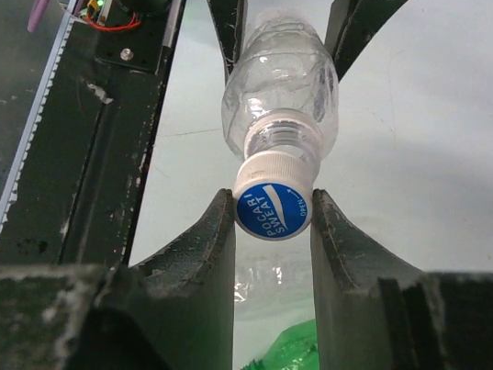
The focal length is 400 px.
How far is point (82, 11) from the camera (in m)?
0.475
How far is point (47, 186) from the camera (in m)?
0.409
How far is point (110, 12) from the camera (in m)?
0.483
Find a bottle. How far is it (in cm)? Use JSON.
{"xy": [280, 99], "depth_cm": 17.3}
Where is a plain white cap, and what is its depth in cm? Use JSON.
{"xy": [274, 177], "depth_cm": 13.0}
